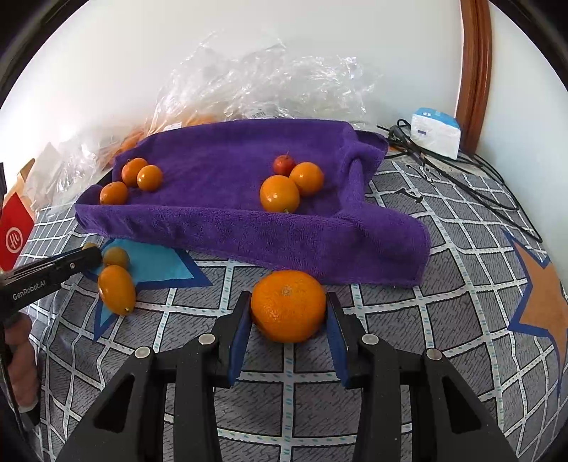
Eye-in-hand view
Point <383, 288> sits 13.2 centimeters from the camera.
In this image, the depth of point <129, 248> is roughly 17.0 centimeters.
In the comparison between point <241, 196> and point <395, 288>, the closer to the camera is point <395, 288>.
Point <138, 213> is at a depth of 15.0 centimeters.
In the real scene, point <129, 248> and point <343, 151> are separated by 22.9 centimeters, point to point.
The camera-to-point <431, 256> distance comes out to 14.0 centimeters.
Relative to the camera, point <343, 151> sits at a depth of 19.7 centimeters.
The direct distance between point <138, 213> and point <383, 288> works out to 19.5 centimeters.
